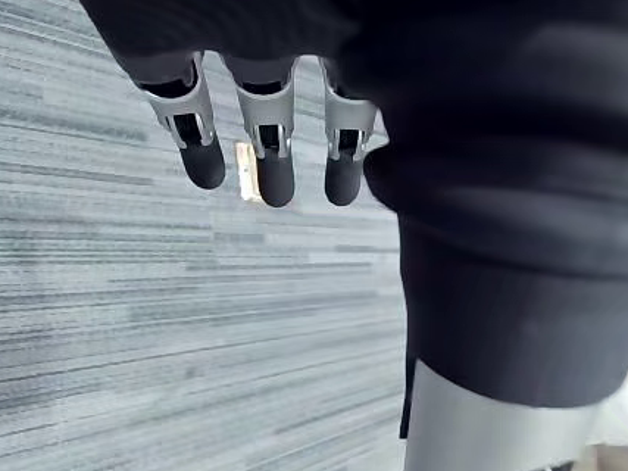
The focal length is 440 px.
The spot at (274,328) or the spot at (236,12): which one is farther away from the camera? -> spot at (274,328)
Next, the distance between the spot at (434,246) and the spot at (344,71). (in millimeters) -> 31
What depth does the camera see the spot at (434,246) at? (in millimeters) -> 63
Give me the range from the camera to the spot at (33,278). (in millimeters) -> 571
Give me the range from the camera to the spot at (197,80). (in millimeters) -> 133
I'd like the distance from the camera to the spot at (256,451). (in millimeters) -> 709
